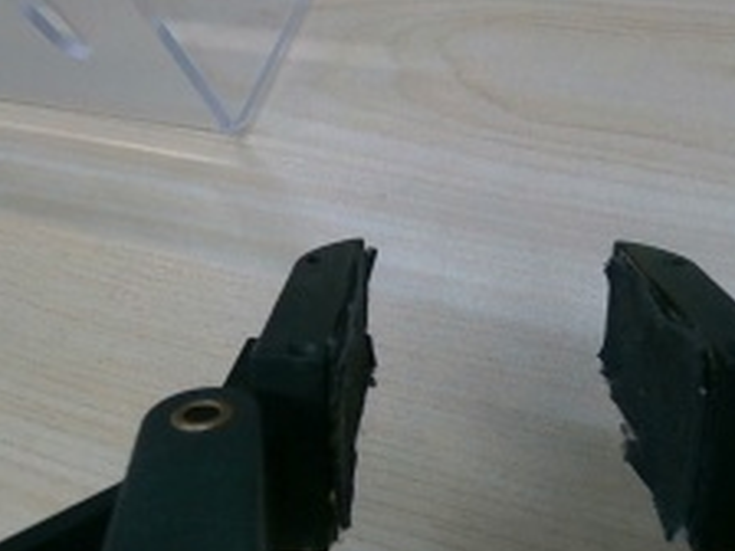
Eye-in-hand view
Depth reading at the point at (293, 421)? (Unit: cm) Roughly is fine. Its depth is about 8cm.
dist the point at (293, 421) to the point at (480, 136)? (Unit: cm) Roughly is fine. Straight line: 11cm.
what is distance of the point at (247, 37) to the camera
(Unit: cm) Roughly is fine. Approximately 20cm.
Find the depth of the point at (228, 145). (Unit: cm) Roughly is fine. 18cm.
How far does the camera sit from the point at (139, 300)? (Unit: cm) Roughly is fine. That's 17cm.
